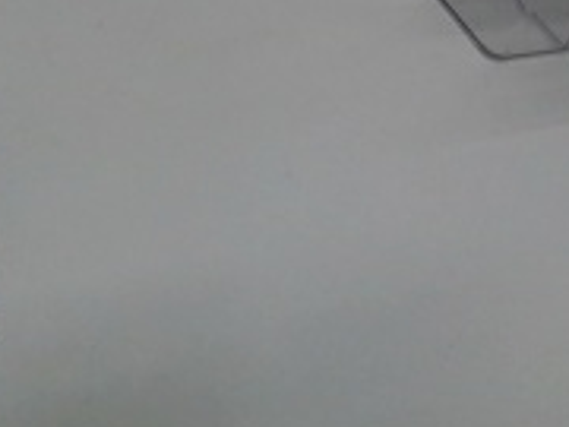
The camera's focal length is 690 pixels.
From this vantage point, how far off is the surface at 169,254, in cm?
Its depth is about 22.1 centimeters.

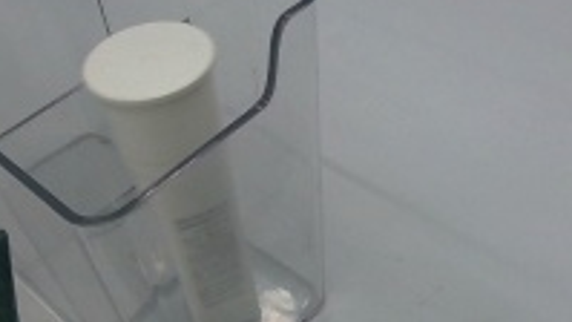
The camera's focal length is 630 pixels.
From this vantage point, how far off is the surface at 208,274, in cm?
Its depth is about 13.0 centimeters.

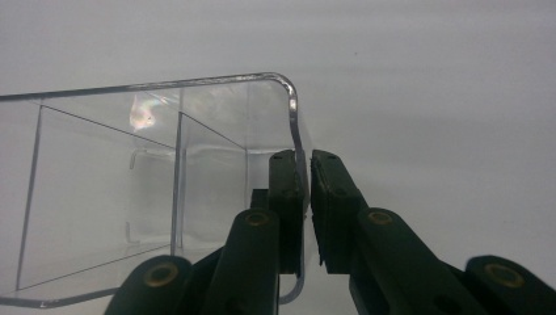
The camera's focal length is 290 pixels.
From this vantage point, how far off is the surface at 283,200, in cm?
Its depth is about 7.8 centimeters.

